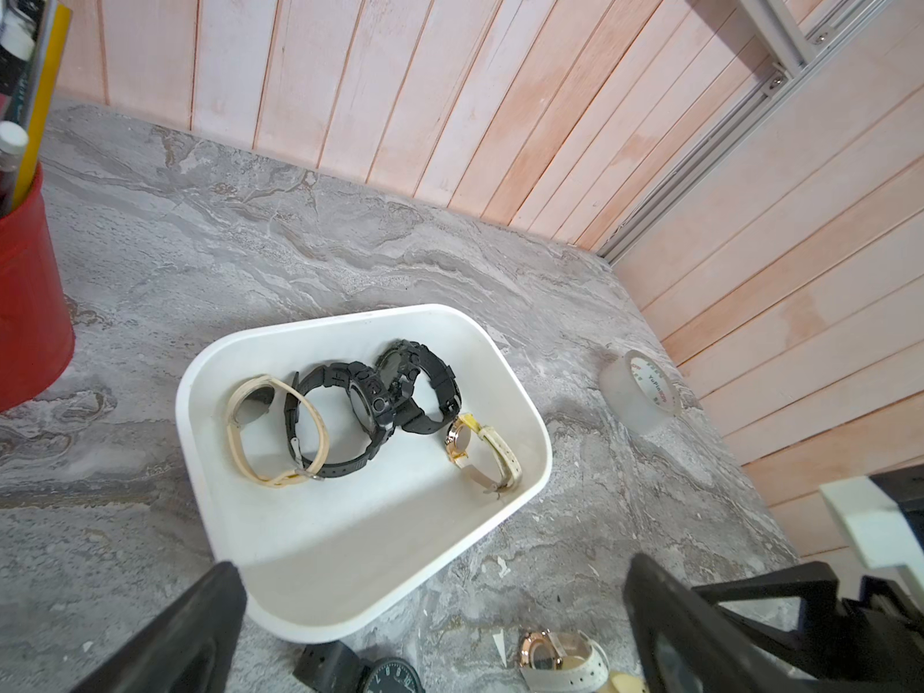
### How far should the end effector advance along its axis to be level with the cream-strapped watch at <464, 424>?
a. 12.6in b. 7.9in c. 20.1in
b

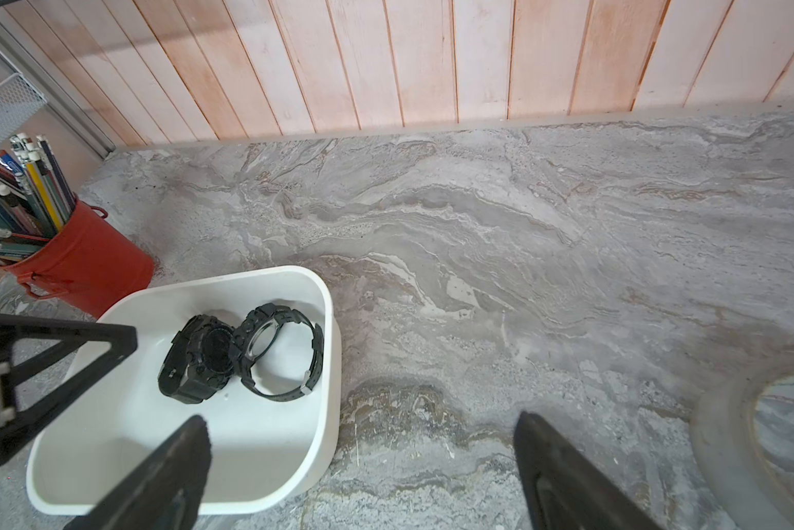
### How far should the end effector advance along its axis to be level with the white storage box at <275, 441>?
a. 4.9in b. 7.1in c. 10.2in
a

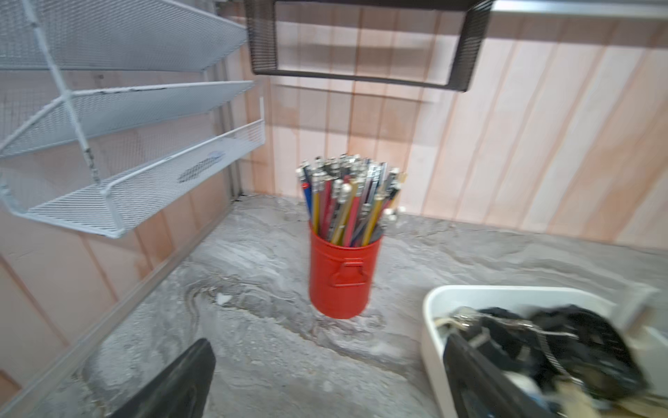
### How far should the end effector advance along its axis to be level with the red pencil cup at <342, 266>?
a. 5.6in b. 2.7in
a

